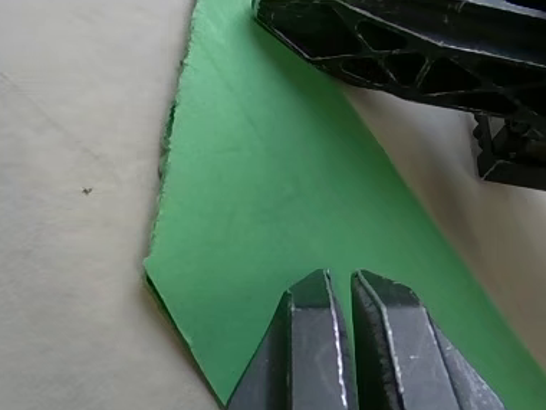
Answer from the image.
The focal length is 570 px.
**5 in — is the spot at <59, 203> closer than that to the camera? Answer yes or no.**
Yes.

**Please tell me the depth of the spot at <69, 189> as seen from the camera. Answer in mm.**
I'd estimate 95 mm.

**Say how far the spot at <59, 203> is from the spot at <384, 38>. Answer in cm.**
Approximately 7.2 cm.

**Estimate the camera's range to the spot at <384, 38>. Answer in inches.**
I'd say 4.7 in.

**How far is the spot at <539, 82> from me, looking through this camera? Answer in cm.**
The spot at <539, 82> sits about 12.0 cm away.

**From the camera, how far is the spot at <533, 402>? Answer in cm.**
Roughly 12.7 cm from the viewpoint.

